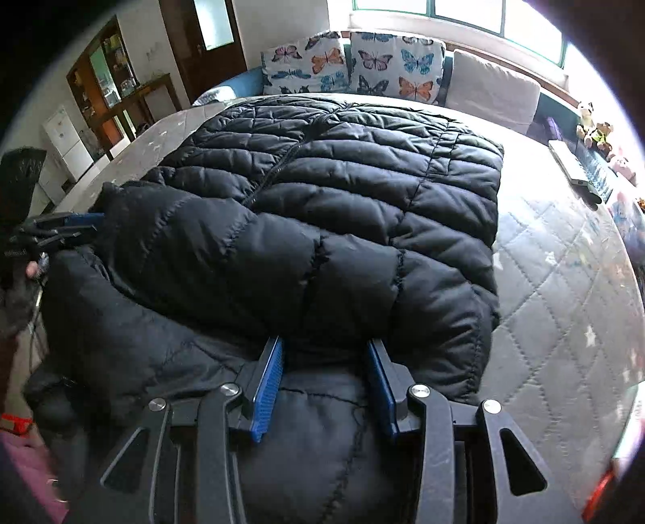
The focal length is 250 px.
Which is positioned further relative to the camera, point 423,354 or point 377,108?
point 377,108

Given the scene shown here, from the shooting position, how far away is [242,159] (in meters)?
0.223

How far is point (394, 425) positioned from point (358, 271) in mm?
74

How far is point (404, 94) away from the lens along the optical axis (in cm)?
129.5

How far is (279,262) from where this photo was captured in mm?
125

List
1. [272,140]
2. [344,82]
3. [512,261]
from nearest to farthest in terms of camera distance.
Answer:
[512,261], [272,140], [344,82]

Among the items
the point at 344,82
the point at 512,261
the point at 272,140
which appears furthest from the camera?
the point at 344,82

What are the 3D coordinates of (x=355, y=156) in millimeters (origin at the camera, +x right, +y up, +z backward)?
(32, 108, -207)

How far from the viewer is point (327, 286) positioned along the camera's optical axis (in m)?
0.121

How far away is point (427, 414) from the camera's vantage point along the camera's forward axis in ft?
0.206

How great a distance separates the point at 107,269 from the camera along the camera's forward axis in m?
0.135

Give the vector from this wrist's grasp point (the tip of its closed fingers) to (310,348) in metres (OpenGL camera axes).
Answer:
(-0.006, -0.004, -0.003)

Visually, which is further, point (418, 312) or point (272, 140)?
point (272, 140)

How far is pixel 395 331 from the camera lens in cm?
12.2

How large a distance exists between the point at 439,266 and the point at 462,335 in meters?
0.041

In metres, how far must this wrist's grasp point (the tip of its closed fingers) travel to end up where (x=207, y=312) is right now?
0.068

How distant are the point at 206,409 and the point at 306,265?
83 mm

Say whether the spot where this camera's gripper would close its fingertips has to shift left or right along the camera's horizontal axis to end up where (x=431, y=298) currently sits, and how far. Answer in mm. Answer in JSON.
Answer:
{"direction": "right", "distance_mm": 55}

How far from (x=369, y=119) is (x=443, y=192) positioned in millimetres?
155

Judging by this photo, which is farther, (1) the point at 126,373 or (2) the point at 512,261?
(2) the point at 512,261

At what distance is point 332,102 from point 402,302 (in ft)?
1.125

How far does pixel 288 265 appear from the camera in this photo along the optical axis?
0.125m

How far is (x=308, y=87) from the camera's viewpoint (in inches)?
60.80

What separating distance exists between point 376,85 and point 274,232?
5.989 feet

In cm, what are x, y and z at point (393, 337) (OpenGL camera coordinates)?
(3.9, -3.3, -12.3)

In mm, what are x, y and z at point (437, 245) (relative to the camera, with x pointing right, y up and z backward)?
(75, 19, -145)

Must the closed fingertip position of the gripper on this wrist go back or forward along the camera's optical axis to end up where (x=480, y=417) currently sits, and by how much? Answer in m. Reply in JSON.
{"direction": "back", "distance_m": 0.070}
